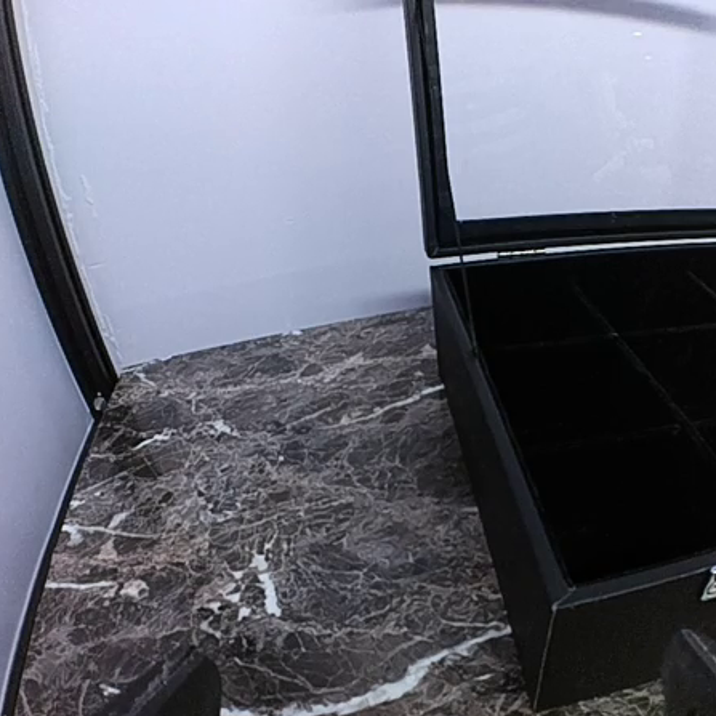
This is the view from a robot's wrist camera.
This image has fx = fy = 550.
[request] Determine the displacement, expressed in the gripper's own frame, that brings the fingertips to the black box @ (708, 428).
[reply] 12.0 cm to the right, 2.0 cm down and 13.4 cm forward
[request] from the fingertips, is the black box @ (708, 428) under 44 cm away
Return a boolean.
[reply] True
